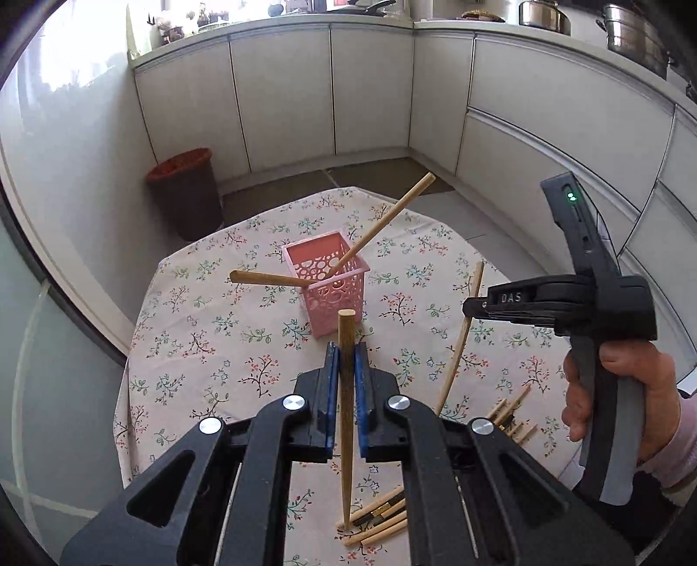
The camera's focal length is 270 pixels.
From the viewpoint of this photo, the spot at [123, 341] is 31.8 cm away.
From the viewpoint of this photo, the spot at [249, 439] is 6.0 cm away.
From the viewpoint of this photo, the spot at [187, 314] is 36.3 cm away.
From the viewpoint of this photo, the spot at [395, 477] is 22.1 cm away.
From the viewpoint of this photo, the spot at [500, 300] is 15.4 cm away.
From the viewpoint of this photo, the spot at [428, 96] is 94.3 cm away.
